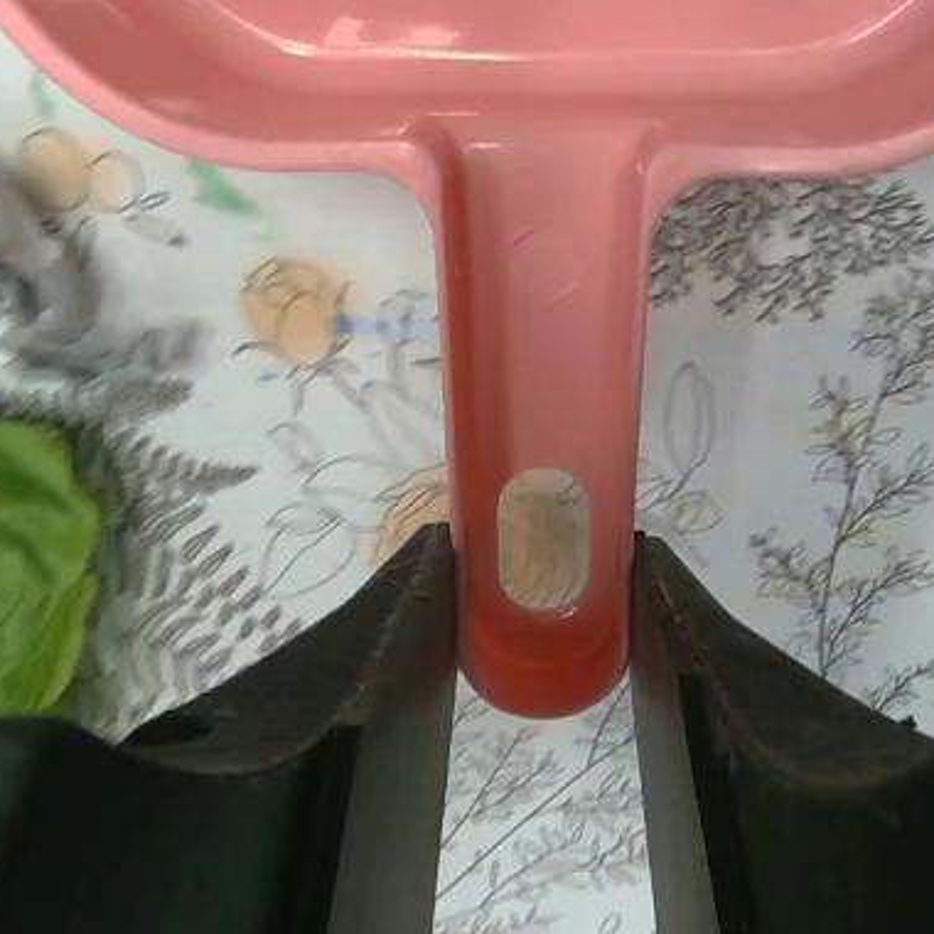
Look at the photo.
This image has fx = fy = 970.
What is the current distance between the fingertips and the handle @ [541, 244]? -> 0.049 meters
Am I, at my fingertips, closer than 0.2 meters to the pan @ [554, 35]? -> Yes
